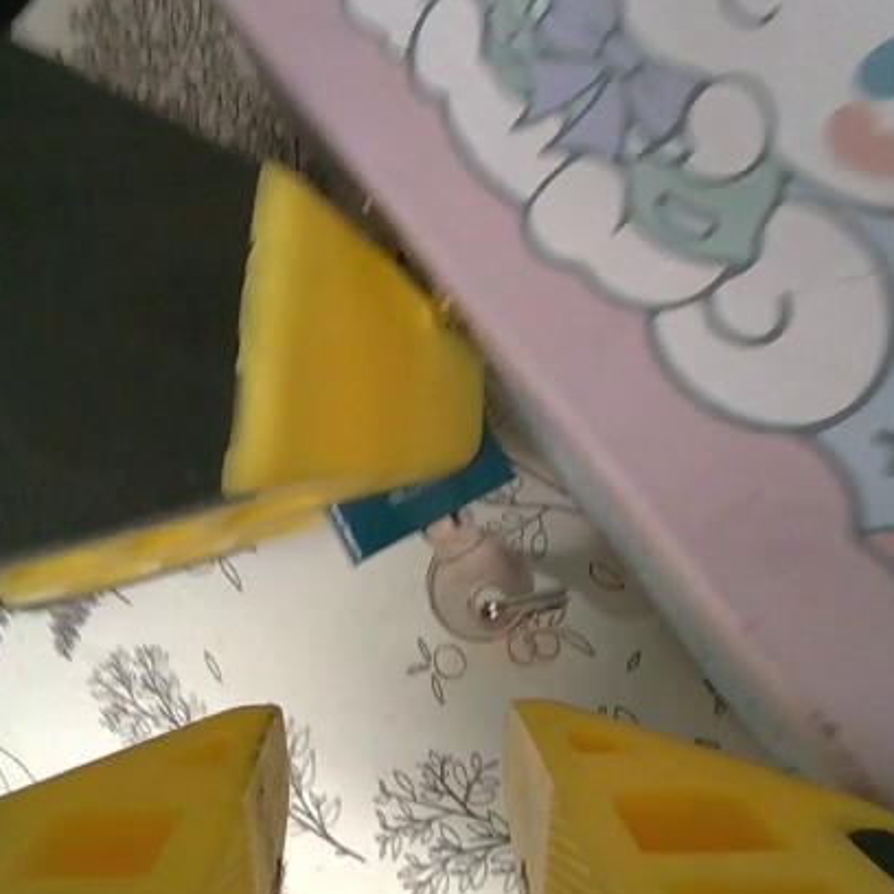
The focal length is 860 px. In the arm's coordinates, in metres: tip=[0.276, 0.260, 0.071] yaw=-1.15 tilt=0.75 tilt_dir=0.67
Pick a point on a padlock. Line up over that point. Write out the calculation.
Padlock: at (485, 581)
Going straight down, the gripper lands at: (466, 712)
Gap right in the picture ≈ 0.004 m
Gap up in the picture ≈ 0.022 m
Picture right, in the arm's axes = (cos(yaw), sin(yaw)) = (cos(-1.15), sin(-1.15)) = (0.408, -0.913)
Picture up, in the arm's axes = (-sin(yaw), cos(yaw)) = (0.913, 0.408)
Move = gap right × picture right + gap up × picture up = 0.004 × (0.408, -0.913) + 0.022 × (0.913, 0.408) = (0.022, 0.005) m
Goal = tip + move = (0.276, 0.260) + (0.022, 0.005) = (0.298, 0.265) m
Length of the move = √(0.022² + 0.005²) = 0.023 m
Already lined up (within 0.02 m)? 0.023 ≥ 0.02, so no
